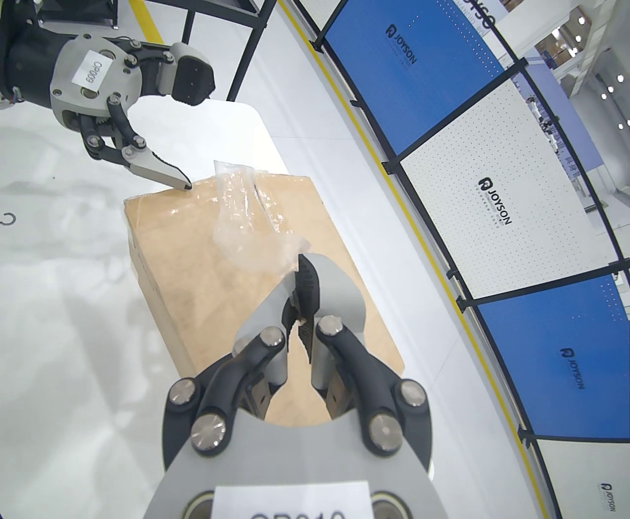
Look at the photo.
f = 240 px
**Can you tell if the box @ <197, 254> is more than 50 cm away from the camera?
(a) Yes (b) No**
(b)

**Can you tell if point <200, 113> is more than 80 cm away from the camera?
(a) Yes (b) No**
(b)

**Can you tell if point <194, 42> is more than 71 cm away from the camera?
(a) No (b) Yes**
(b)

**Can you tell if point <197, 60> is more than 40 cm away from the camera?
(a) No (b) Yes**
(a)

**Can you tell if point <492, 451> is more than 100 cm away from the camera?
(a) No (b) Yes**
(b)

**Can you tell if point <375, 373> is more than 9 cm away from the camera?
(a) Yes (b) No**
(b)

